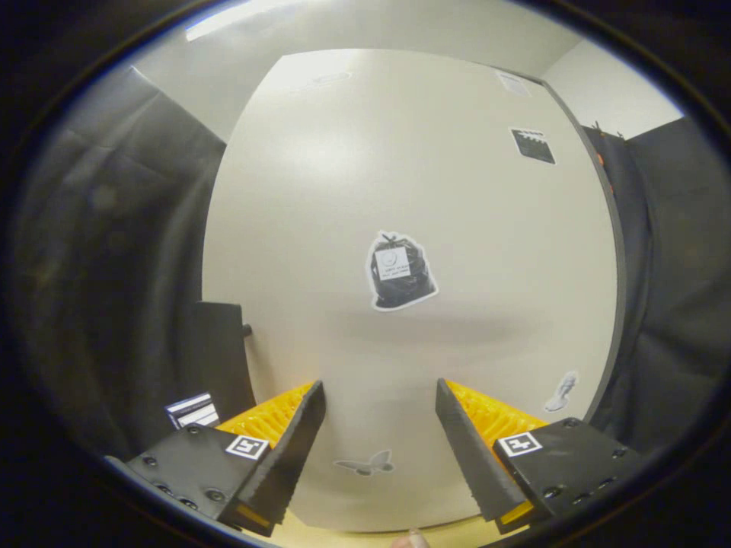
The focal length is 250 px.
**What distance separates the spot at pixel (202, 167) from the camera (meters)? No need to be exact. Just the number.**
0.73

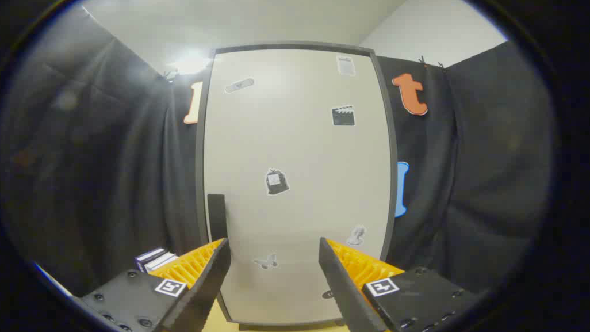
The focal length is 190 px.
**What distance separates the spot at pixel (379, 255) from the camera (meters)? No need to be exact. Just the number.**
0.32

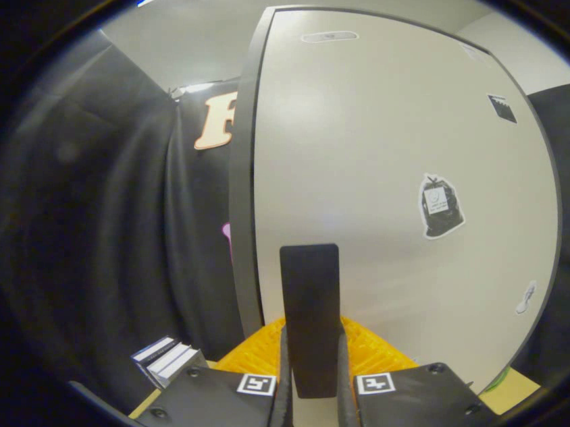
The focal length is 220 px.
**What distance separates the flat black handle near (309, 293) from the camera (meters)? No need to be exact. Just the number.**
0.11

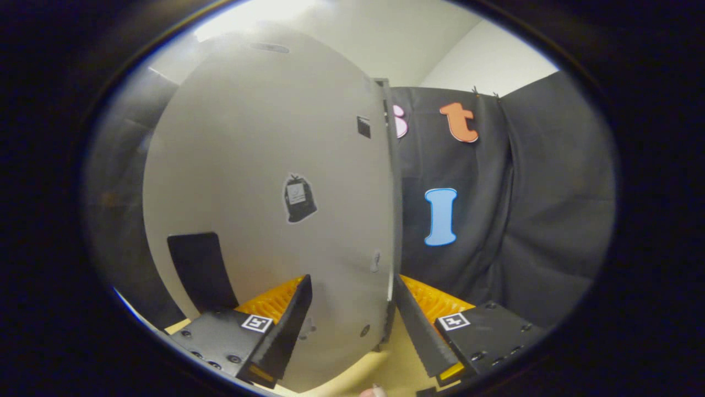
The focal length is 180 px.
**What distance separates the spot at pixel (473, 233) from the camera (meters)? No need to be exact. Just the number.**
0.75

